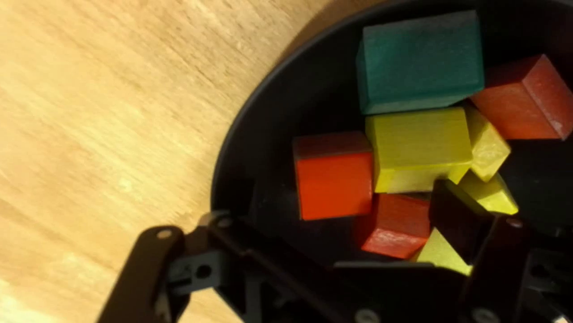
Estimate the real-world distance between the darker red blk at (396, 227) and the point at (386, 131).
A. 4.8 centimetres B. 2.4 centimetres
A.
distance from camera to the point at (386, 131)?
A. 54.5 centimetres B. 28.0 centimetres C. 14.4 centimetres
C.
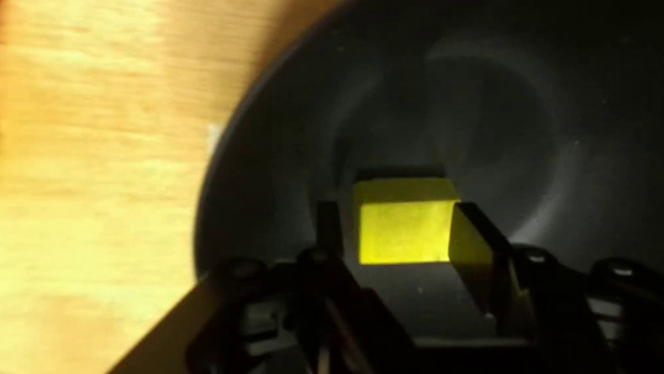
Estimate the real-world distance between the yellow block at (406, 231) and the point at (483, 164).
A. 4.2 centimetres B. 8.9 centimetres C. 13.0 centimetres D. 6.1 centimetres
A.
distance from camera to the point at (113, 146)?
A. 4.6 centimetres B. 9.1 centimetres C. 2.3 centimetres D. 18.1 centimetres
D.
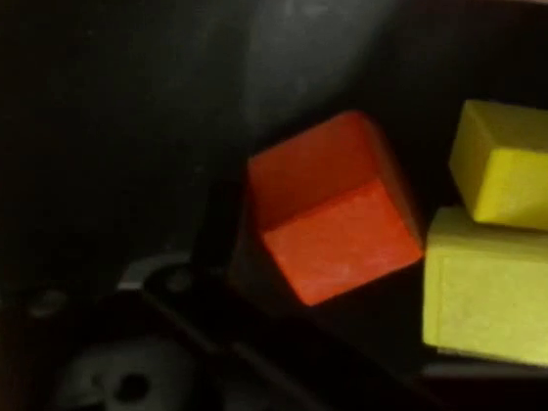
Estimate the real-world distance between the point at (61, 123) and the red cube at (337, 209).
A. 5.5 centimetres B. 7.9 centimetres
A.
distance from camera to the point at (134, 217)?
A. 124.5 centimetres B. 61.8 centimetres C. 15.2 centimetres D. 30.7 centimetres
C.
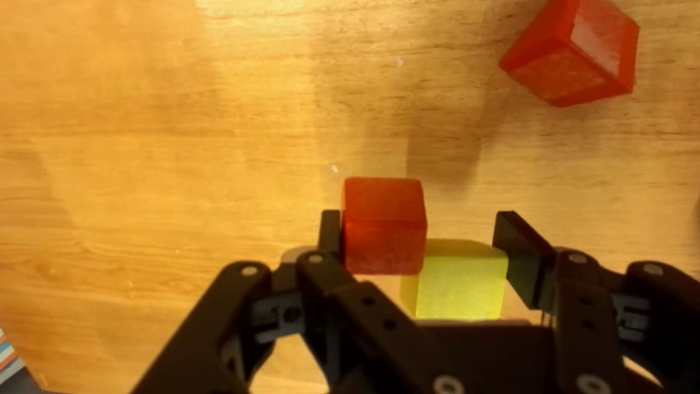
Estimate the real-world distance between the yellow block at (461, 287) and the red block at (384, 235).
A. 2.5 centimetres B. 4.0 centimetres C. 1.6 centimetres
B.
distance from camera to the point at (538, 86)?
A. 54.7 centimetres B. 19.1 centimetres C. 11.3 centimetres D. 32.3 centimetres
B.
